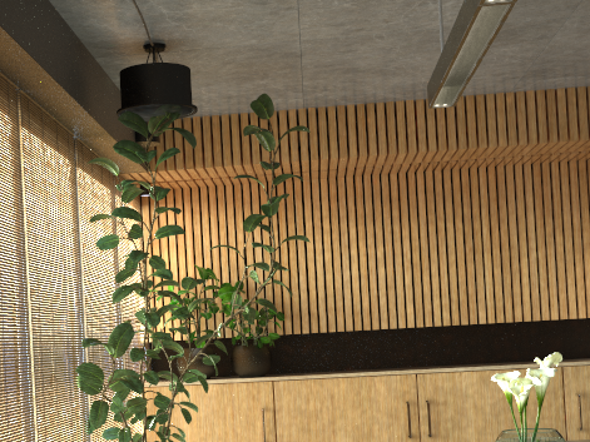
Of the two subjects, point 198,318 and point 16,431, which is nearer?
point 16,431

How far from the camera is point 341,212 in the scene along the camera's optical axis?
10413 mm

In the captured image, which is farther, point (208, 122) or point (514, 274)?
point (514, 274)

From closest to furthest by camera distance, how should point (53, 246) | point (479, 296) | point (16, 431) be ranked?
point (16, 431) < point (53, 246) < point (479, 296)

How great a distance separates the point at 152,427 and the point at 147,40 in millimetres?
3015

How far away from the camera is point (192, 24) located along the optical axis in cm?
673

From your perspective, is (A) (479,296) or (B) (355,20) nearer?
(B) (355,20)

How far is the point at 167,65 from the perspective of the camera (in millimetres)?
6910

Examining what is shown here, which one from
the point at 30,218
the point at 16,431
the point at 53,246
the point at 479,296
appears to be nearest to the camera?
the point at 16,431

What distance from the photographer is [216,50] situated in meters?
7.36

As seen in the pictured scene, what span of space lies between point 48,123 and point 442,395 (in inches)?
175

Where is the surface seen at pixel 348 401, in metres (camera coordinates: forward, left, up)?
(9.63, -0.47, -1.56)

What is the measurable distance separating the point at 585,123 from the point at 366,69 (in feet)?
7.06

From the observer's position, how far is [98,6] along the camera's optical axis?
20.5ft

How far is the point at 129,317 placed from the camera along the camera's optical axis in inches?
370

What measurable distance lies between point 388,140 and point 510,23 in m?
2.20

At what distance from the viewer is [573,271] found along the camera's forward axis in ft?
33.9

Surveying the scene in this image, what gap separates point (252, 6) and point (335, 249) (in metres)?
4.21

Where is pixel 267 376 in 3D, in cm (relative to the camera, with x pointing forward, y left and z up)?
(998, 25, -140)

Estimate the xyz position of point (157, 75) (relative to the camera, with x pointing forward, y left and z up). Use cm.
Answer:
(688, 85, 89)

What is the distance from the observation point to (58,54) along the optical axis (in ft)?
20.3

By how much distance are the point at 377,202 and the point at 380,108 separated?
1303 mm

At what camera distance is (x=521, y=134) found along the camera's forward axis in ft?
30.5
